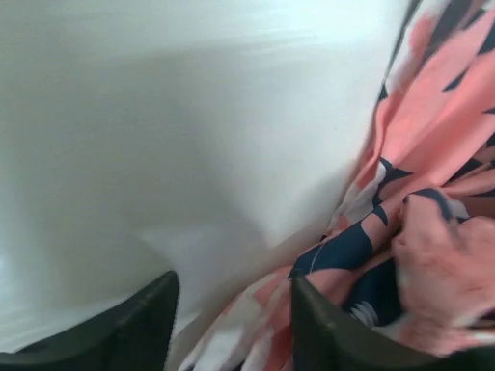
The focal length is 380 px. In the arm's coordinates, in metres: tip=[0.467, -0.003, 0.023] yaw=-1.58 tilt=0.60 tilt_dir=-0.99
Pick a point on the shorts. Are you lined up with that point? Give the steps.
Shorts: at (439, 192)
Going straight down, the gripper lands at: (217, 263)
Offset right in the image ≈ 0.081 m
Offset up in the image ≈ 0.030 m
Image right, in the arm's axes = (cos(yaw), sin(yaw)) = (cos(-1.58), sin(-1.58)) = (-0.009, -1.000)
Image up, in the arm's axes = (-sin(yaw), cos(yaw)) = (1.000, -0.009)
Move = offset right × image right + offset up × image up = 0.081 × (-0.009, -1.000) + 0.030 × (1.000, -0.009) = (0.029, -0.081) m
New position = tip + move = (0.467, -0.003) + (0.029, -0.081) = (0.496, -0.084) m
Distance to move = √(0.029² + (-0.081)²) = 0.086 m
Lined up (within 0.02 m)? 0.086 ≥ 0.02, so no
